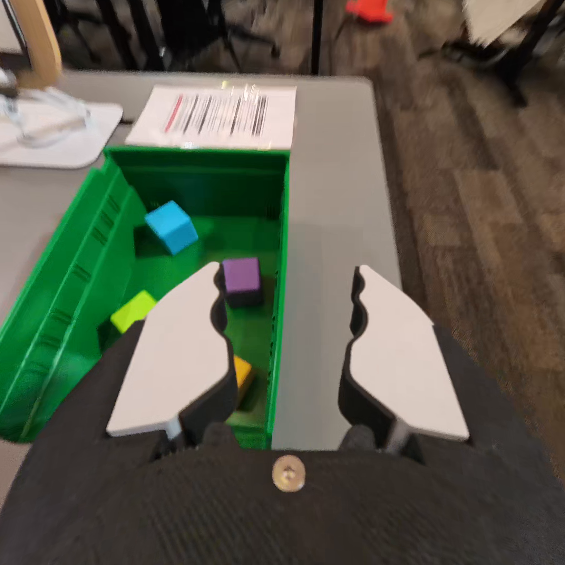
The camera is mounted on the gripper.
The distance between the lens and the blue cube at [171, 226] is 334 mm.
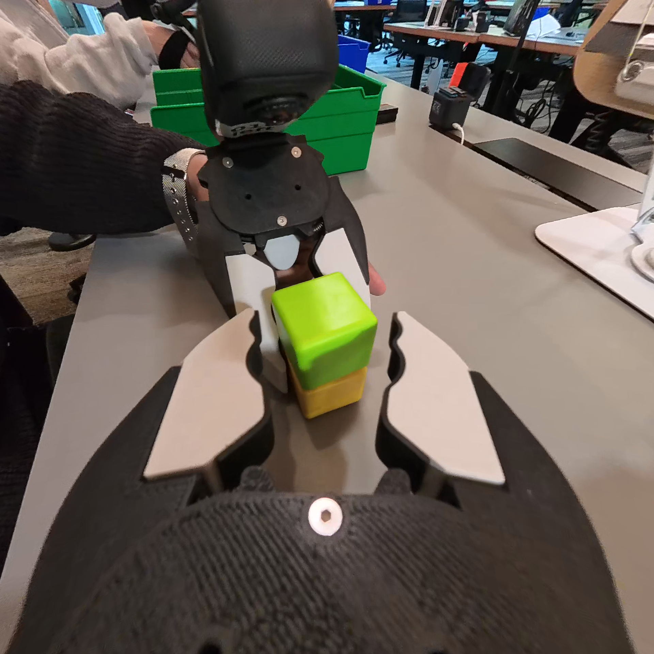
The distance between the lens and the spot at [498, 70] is 1653 mm.
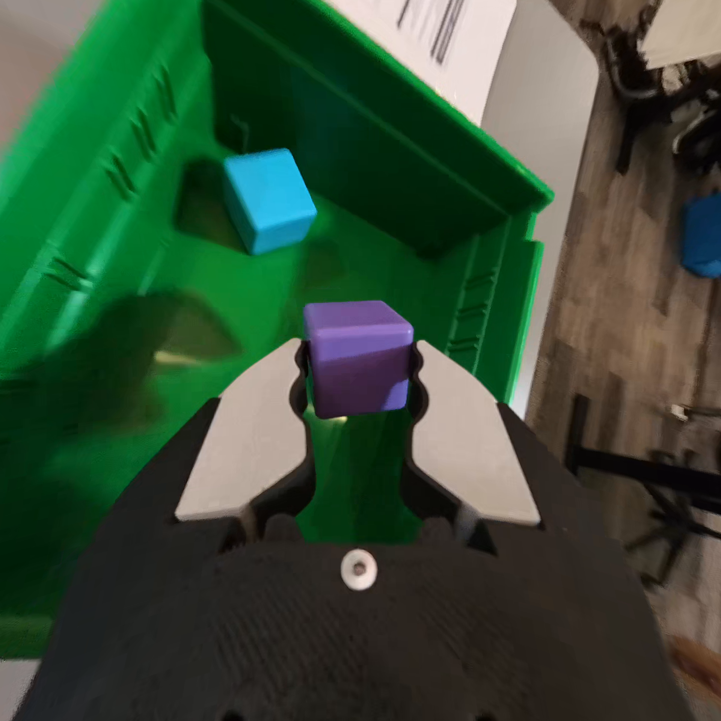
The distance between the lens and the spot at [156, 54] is 123 mm.
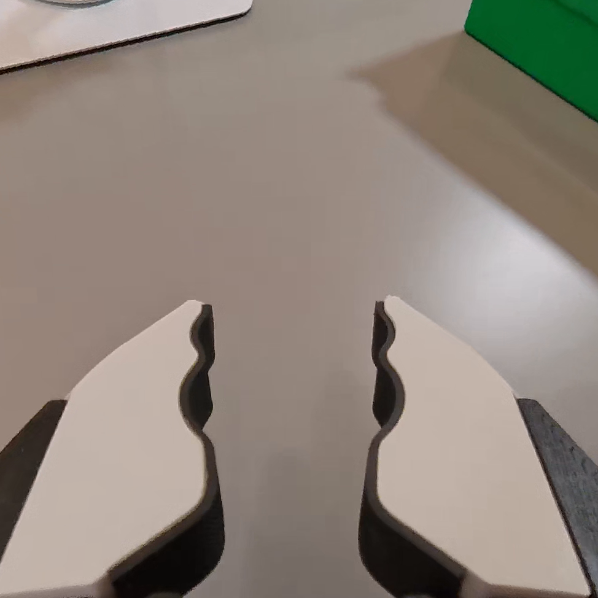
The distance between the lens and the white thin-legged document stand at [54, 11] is 346 mm.
